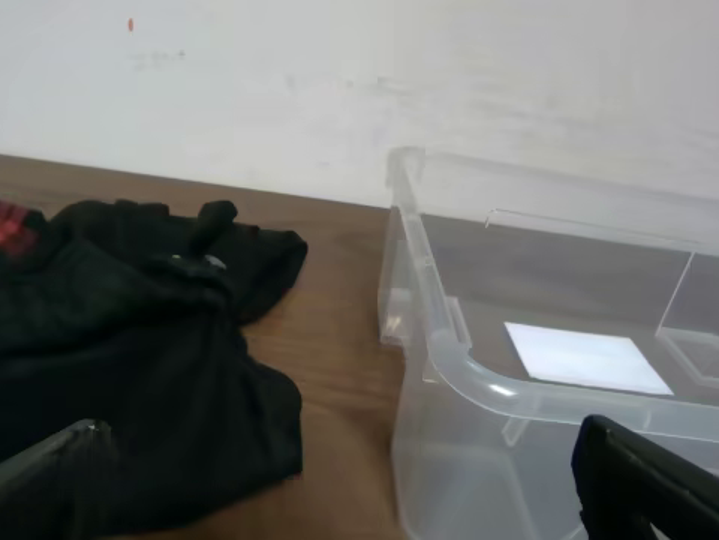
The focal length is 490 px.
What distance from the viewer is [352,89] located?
0.560m

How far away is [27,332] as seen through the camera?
25.1 centimetres

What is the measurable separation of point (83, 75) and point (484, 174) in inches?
18.10

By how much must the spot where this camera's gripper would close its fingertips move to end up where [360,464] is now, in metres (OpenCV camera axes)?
(0.006, 0.082, 0.196)

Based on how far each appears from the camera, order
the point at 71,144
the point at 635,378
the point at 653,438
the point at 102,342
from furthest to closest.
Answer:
the point at 71,144 → the point at 635,378 → the point at 102,342 → the point at 653,438

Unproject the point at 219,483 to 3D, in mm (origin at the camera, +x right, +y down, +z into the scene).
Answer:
(-67, 102, 229)

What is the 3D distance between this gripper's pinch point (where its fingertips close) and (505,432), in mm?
104

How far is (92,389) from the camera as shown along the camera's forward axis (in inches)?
9.68

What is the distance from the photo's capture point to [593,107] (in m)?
0.587

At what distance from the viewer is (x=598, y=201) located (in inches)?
16.65

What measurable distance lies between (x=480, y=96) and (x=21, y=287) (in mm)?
498

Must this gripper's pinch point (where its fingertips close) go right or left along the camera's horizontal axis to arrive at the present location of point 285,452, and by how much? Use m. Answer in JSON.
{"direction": "left", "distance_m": 0.032}

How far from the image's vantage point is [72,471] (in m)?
0.083

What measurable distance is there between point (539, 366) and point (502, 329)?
4.8 centimetres

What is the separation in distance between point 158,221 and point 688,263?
46.3 cm

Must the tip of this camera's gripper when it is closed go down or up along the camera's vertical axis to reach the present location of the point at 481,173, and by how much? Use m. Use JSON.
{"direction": "up", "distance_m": 0.113}

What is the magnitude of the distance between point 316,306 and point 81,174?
14.00 inches

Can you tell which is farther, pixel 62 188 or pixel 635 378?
pixel 62 188

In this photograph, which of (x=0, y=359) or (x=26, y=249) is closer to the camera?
(x=0, y=359)

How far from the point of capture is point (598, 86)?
575 mm

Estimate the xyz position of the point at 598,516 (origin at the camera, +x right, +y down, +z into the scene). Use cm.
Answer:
(4.1, 4.2, 8.5)

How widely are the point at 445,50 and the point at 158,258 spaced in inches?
15.87

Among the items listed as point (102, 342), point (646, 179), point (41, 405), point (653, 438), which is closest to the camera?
point (653, 438)

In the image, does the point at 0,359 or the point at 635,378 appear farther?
the point at 635,378

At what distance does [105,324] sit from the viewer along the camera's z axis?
0.853 feet

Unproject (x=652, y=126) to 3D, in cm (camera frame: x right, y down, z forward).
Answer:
(35.3, -17.3, 60.4)

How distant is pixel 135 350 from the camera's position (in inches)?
10.45
